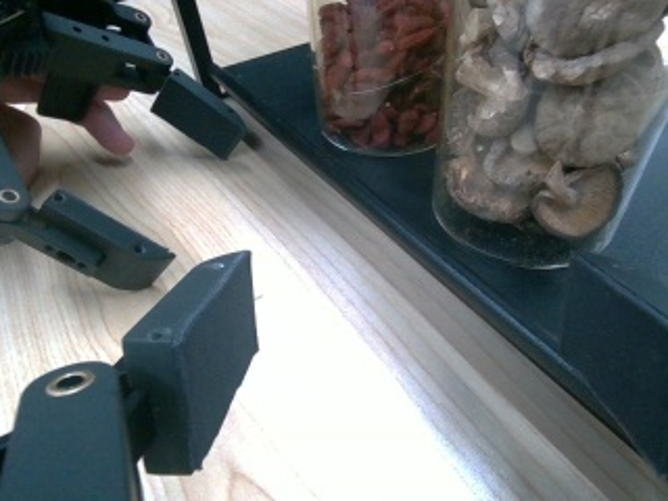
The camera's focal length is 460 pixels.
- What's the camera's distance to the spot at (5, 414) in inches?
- About 5.5 inches.
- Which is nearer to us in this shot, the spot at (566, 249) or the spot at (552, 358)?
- The spot at (552, 358) is nearer.
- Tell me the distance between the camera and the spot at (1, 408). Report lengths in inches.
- 5.6 inches, roughly.
